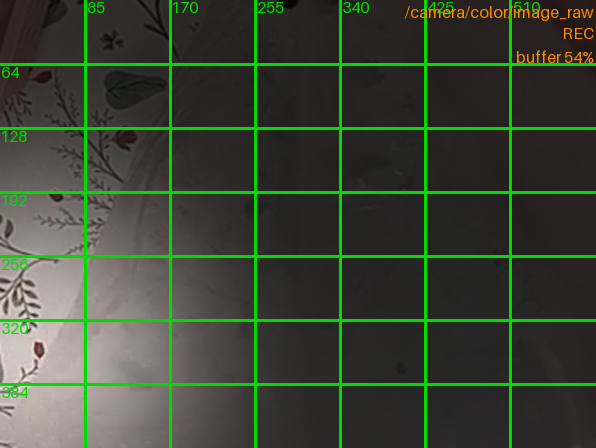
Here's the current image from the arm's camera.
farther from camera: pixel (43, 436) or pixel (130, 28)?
The more distant is pixel (43, 436).
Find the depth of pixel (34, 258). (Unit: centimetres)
It's roughly 28.9 cm from the lens.
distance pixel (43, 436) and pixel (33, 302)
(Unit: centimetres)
Just about 9.1 cm.
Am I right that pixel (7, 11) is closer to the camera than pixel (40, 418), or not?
yes
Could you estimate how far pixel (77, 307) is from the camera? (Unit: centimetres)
It's about 30.1 cm away.
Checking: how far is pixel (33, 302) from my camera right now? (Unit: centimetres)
About 29.5 cm.
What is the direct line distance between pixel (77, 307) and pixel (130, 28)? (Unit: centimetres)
~15.0 cm
